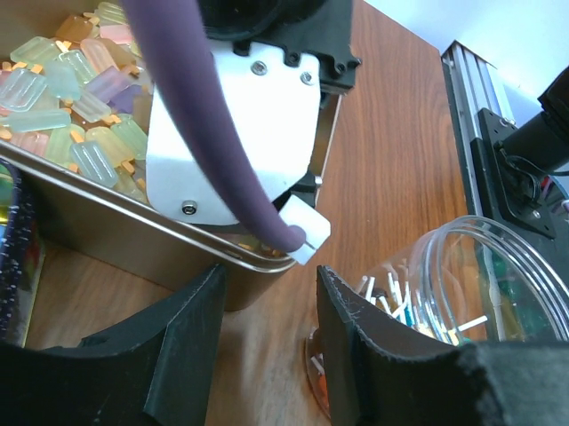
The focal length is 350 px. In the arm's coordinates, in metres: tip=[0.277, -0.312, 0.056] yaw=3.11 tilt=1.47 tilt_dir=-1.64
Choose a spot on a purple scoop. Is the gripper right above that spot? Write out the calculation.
Purple scoop: pixel (166, 27)
Where the gripper would land: (268, 276)
Gap right in the picture ≈ -0.050 m
Gap up in the picture ≈ -0.026 m (as if seen from straight overhead; perspective puts the point's pixel above the landing spot)
Picture right, in the arm's axes = (cos(yaw), sin(yaw)) = (cos(3.11), sin(3.11)) = (-1.000, 0.032)
Picture up, in the arm's axes = (-sin(yaw), cos(yaw)) = (-0.032, -1.000)
Move = gap right · picture right + gap up · picture up = -0.050 · (-1.000, 0.032) + (-0.026) · (-0.032, -1.000) = (0.051, 0.024) m
Goal = tip + move = (0.277, -0.312) + (0.051, 0.024) = (0.328, -0.288) m
Distance to move = √(0.051² + 0.024²) = 0.056 m
Lined up (within 0.02 m)? 0.056 ≥ 0.02, so no
